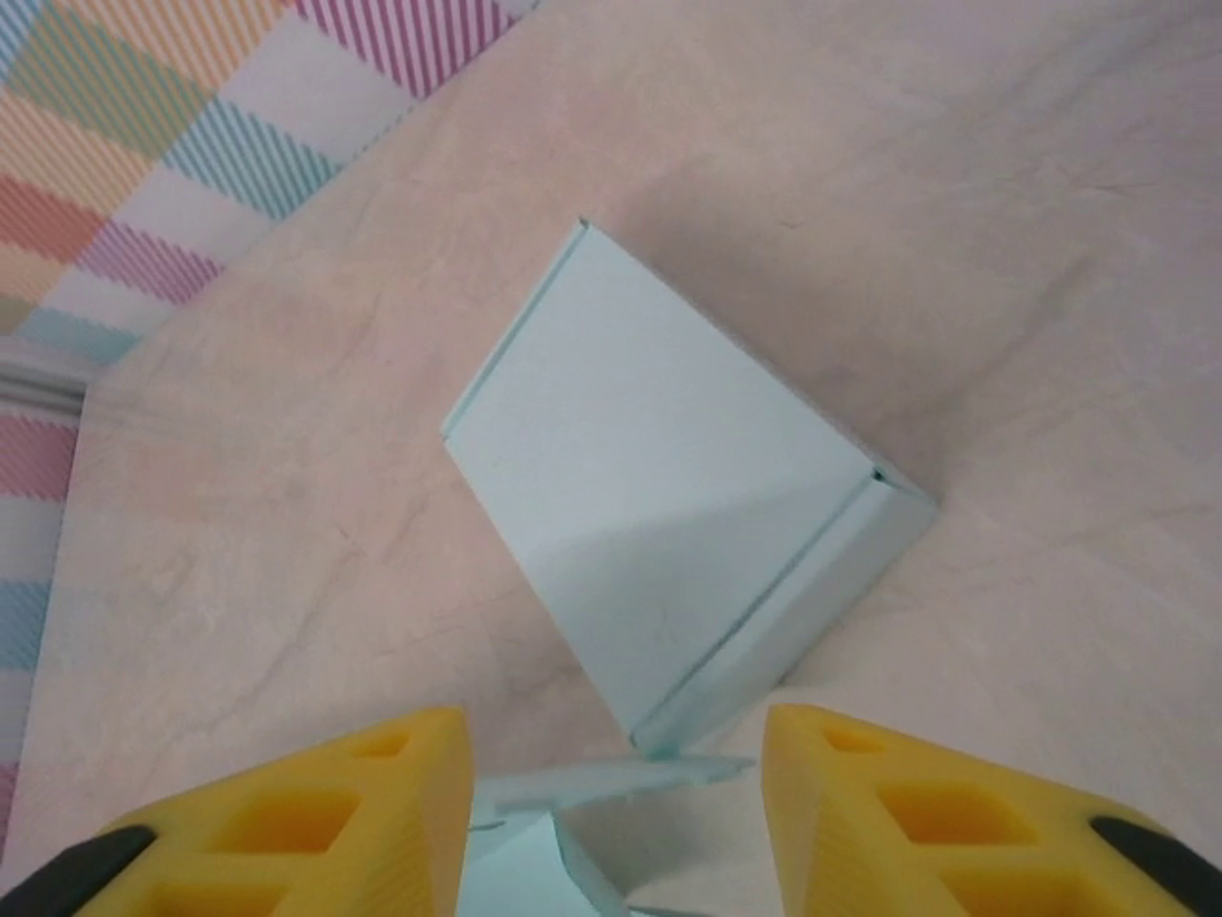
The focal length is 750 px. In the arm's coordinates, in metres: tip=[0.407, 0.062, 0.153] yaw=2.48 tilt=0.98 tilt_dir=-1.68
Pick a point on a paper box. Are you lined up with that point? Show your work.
Paper box: at (694, 524)
Spot straight below the gripper: (941, 724)
Error right in the image ~ -0.047 m
Error up in the image ~ 0.054 m
Image right, in the arm's axes = (cos(yaw), sin(yaw)) = (cos(2.48), sin(2.48)) = (-0.789, 0.614)
Image up, in the arm's axes = (-sin(yaw), cos(yaw)) = (-0.614, -0.789)
Move = error right * image right + error up * image up = -0.047 * (-0.789, 0.614) + 0.054 * (-0.614, -0.789) = (0.004, -0.071) m
Goal = tip + move = (0.407, 0.062) + (0.004, -0.071) = (0.411, -0.009) m
Distance to move = sqrt(0.004**2 + (-0.071)**2) = 0.071 m
Lined up (within 0.02 m)? 0.071 >= 0.02, so no
